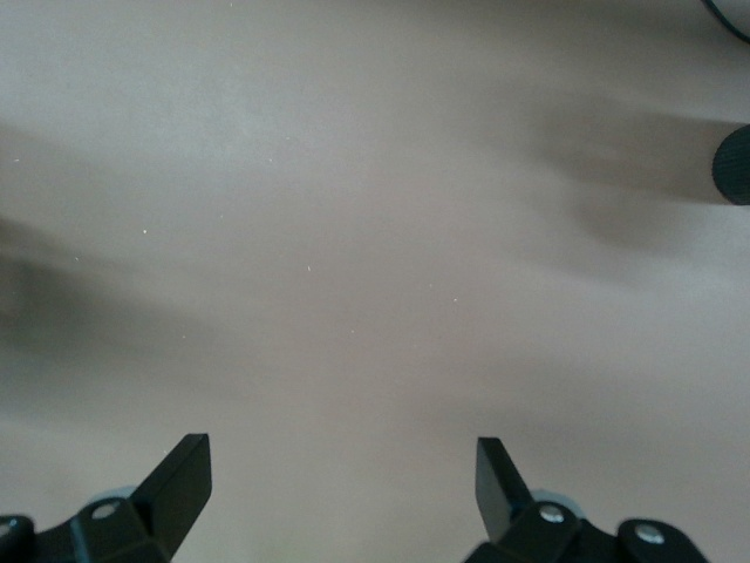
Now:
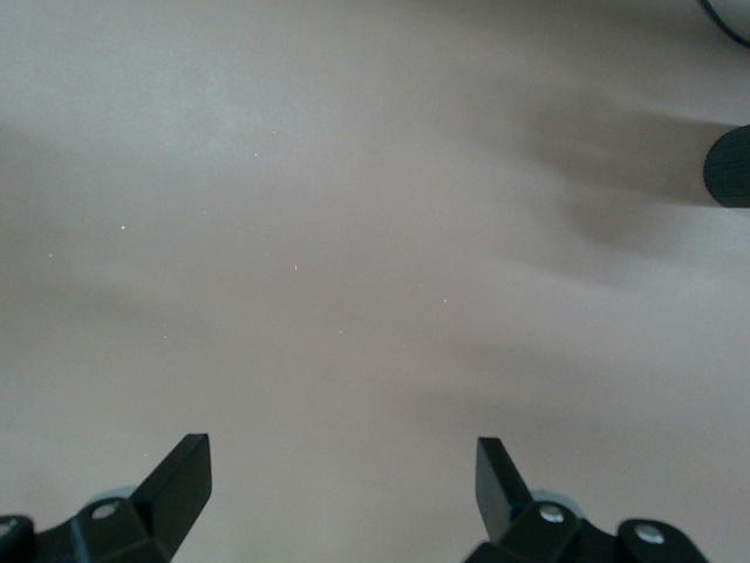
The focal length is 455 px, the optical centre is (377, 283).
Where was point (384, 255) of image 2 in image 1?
[395, 255]
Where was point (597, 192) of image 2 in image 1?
[604, 192]
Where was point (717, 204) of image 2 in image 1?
[727, 202]
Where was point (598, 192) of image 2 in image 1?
[605, 192]
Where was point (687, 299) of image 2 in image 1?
[698, 298]
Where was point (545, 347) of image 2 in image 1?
[555, 346]
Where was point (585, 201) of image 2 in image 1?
[593, 200]
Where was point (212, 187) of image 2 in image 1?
[229, 191]
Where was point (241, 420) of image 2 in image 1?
[256, 418]
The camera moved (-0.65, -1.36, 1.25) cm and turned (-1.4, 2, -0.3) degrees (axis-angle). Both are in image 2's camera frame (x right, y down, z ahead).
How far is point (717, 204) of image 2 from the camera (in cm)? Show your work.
Match in image 1: (727, 202)
Lens distortion: small
Without the rotation = (727, 202) rotated by (1.4, -2, 0.3) degrees = (704, 194)
Shift in x = 704 − 717 = -13 px
Pixels from centre = 704 − 377 = 327 px
Depth = (focal length × move right − pixels from centre × move ahead) ÷ shift = (455 × (-0.65) − 327 × 1.25) ÷ (-13) = (-295.75 − 408.75) ÷ (-13) = -704.5 ÷ (-13) = 54.2 cm
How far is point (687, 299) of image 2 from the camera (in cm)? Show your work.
Match in image 1: (698, 298)
Lens distortion: small
Without the rotation = (698, 298) rotated by (1.4, -2, 0.3) degrees = (675, 288)
Shift in x = 675 − 687 = -12 px
Pixels from centre = 675 − 377 = 298 px
Depth = (focal length × move right − pixels from centre × move ahead) ÷ shift = (455 × (-0.65) − 298 × 1.25) ÷ (-12) = (-295.75 − 372.5) ÷ (-12) = -668.25 ÷ (-12) = 55.7 cm
